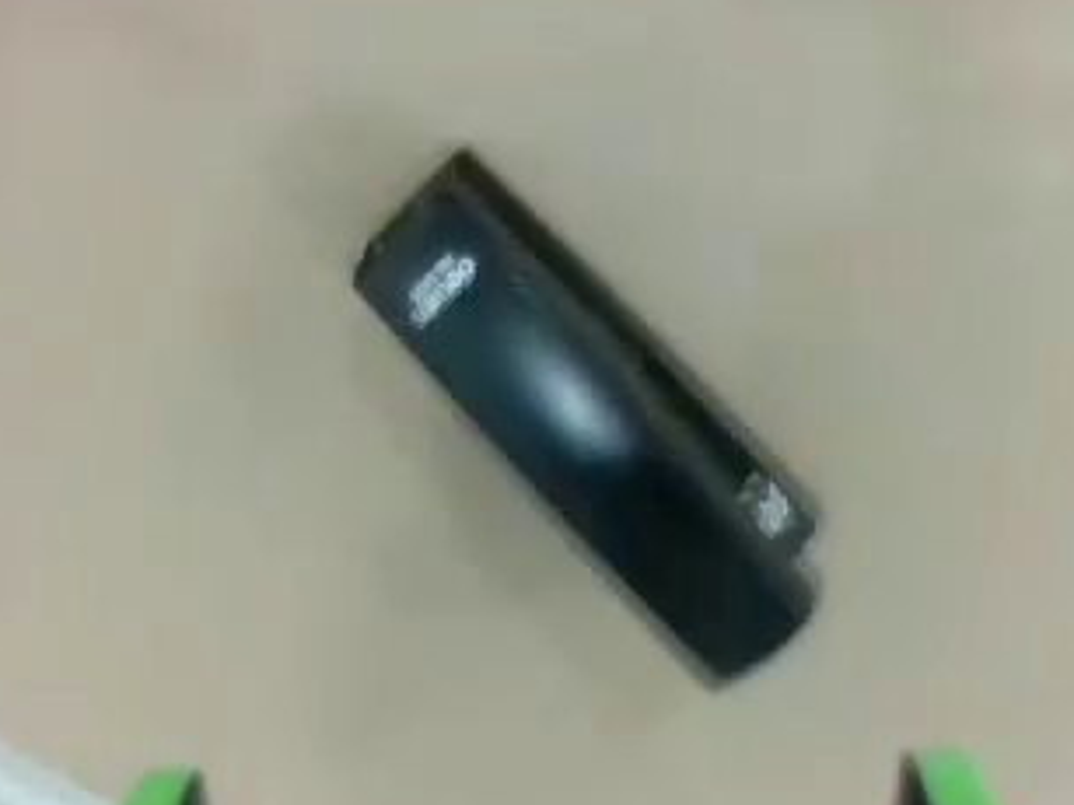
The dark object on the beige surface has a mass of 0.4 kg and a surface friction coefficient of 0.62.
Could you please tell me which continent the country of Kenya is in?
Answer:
Kenya is in Africa.
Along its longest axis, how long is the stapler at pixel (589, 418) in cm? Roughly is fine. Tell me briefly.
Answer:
Approximately 12 centimetres.
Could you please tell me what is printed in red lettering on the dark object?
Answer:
The lettering is white, not red.
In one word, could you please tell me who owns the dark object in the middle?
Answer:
Unknown
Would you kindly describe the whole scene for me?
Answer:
A dark, glossy, elongated object that looks like a stapler lies diagonally on a plain beige surface, with some pale markings on it. Two green tips show at the bottom edge, probably the gripper's fingers, and a pale strip is visible in the lower left corner. The picture is rather blurry.
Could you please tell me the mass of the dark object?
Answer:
The dark object has a mass of 0.4 kg.
